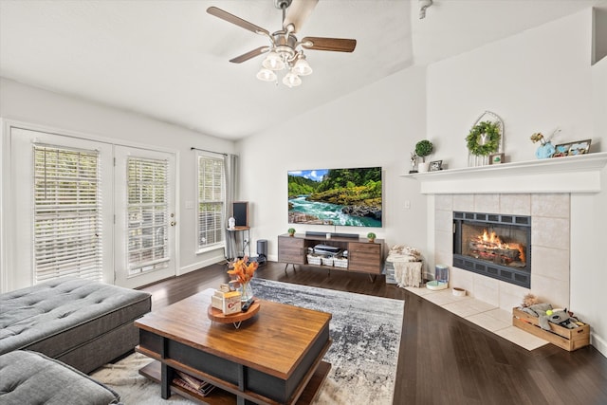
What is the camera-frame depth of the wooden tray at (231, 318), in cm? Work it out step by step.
Edge pixels: (207, 315), (259, 308)
Real span parallel to the image plane ~ 33.2 cm
Apparent span = sqrt((259 - 207)**2 + (315 - 308)**2) = 52 px
Focal length ~ 260 px
Depth = focal length * real span / apparent span = 260 * 33.2 / 52 = 166.0 cm
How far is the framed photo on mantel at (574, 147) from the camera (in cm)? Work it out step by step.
Edge pixels: (554, 151), (590, 145)
Real span parallel to the image plane ~ 33.4 cm
Apparent span = sqrt((590 - 554)**2 + (151 - 145)**2) = 36 px
Depth = focal length * real span / apparent span = 260 * 33.4 / 36 = 241.2 cm
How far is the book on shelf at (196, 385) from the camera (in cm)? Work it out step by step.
Edge pixels: (173, 376), (211, 391)
Real span parallel to the image plane ~ 25.3 cm
Apparent span = sqrt((211 - 173)**2 + (391 - 376)**2) = 41 px
Depth = focal length * real span / apparent span = 260 * 25.3 / 41 = 160.4 cm
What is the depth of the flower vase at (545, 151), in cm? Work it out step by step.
Edge pixels: (536, 150), (554, 150)
Real span parallel to the image plane ~ 18.0 cm
Apparent span = 554 - 536 = 18 px
Depth = focal length * real span / apparent span = 260 * 18.0 / 18 = 260.0 cm
